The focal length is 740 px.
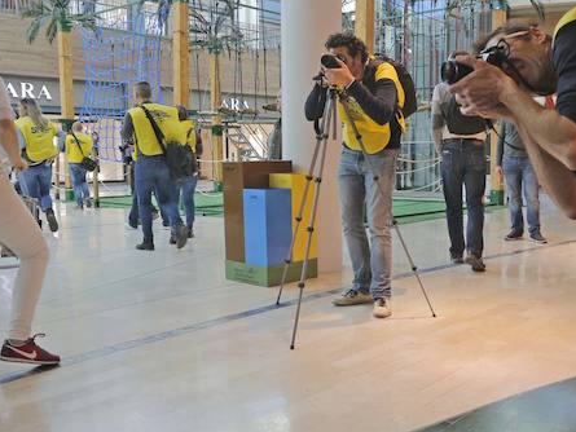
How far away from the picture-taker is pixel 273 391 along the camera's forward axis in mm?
2939

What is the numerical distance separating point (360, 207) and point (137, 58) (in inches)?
702

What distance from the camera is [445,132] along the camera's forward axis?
6.22 m

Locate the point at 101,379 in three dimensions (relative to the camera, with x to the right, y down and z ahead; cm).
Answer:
(-78, 70, 316)

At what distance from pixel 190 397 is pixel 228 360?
52 cm

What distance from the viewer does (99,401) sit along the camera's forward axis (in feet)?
9.46

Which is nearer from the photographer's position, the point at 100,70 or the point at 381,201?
the point at 381,201

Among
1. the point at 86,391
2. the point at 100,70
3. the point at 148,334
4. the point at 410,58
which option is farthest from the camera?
the point at 100,70

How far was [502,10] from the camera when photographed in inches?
566

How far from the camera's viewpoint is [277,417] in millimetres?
2651

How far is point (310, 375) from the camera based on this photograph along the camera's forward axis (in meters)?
3.13

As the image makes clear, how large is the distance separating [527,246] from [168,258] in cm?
347

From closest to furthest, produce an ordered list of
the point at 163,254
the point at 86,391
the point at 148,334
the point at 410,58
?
the point at 86,391, the point at 148,334, the point at 163,254, the point at 410,58

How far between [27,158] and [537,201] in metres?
5.52

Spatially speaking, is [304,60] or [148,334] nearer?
[148,334]

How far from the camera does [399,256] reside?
6620 millimetres

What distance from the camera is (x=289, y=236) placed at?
5.37 m

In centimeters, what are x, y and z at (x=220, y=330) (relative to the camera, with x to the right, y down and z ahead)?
(-36, 62, 397)

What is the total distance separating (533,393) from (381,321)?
139 cm

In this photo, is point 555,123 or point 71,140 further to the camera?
point 71,140

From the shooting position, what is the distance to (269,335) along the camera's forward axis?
12.6ft

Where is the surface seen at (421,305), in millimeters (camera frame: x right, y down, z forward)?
(837, 565, 4529)

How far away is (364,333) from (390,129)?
1.21m
